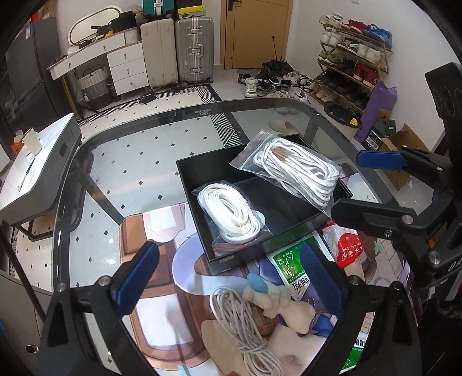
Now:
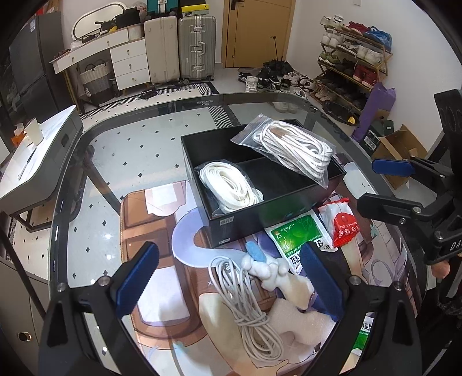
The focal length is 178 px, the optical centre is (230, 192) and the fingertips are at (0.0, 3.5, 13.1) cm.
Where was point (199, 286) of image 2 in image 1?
[201, 313]
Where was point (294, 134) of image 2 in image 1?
[298, 155]
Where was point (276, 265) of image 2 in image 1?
[278, 295]
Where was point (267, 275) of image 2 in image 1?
[269, 307]
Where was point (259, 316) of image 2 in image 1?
[260, 344]
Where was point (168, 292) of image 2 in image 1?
[171, 319]
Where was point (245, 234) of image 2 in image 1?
[247, 260]
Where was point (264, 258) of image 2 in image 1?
[265, 288]
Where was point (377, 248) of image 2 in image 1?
[380, 264]
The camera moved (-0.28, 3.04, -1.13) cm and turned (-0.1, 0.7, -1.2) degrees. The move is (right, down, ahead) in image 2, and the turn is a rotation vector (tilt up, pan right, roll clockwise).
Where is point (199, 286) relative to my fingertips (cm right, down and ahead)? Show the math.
Match in image 1: (201, 313)
Lens distortion: too large to triangulate
Depth ≈ 17.3 cm
Right of the camera ≈ -3.4 cm
Down from the camera ≈ 10.3 cm
Offset = (right, down, depth) − fingertips = (-3.4, 10.3, 17.3) − (0.0, 3.5, 13.1) = (-3.4, 6.8, 4.2) cm
Between the fingers? no
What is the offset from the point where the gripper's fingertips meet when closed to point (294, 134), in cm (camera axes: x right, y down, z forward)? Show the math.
Match in image 1: (298, 155)
Lens distortion: too large to triangulate
Depth ≈ 19.7 cm
Right of the camera ≈ 7.7 cm
Down from the camera ≈ -6.9 cm
Offset = (right, down, depth) − fingertips = (7.7, -6.9, 19.7) − (0.0, 3.5, 13.1) = (7.7, -10.4, 6.6) cm
Between the fingers? no
